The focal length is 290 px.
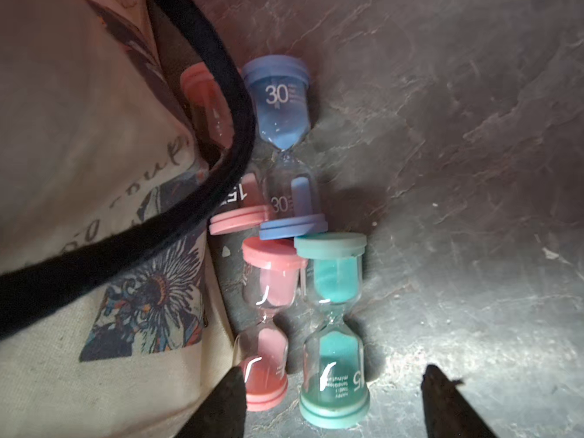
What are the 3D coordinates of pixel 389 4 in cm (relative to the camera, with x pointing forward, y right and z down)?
(17.6, 6.1, -12.4)

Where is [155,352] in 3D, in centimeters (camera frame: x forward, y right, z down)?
(18.0, -7.7, 7.1)

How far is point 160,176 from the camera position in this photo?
13.3 centimetres

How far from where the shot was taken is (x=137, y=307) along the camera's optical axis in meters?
0.163

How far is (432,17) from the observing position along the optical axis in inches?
6.43

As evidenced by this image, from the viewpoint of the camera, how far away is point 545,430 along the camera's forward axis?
0.141 m

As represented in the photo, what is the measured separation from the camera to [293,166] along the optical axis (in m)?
0.215

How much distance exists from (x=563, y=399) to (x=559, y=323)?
1.48 inches

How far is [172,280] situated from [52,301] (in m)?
0.095

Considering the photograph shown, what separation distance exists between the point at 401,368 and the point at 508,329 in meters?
0.067

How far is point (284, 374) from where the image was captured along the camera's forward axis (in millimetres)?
205

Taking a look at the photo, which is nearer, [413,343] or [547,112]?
[547,112]

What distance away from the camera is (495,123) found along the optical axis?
0.149 metres

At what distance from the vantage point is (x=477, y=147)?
154 mm

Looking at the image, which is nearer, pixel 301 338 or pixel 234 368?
pixel 234 368

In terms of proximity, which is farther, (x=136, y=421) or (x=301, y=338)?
(x=301, y=338)

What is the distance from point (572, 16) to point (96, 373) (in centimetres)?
28.6

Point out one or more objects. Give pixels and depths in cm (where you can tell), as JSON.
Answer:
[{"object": "blue hourglass", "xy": [285, 144], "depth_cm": 18.9}, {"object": "dark strap", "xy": [240, 112]}, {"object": "teal hourglass", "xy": [335, 325], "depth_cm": 18.0}, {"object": "pink hourglass", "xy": [266, 321], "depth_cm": 21.1}]
